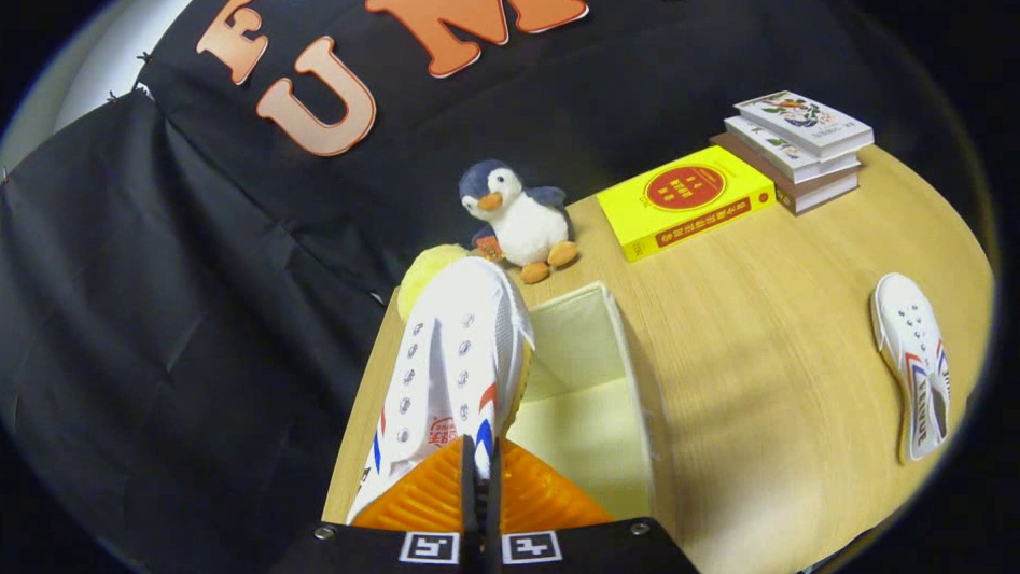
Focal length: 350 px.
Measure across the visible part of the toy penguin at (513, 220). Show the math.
Real size ≈ 15.2 cm
Opposite edges: (479, 232), (563, 204)
Size in the image = √((563 − 479)² + (232 − 204)²) = 89 px
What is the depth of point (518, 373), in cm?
15.8
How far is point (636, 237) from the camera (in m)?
0.461
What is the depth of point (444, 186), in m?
0.811
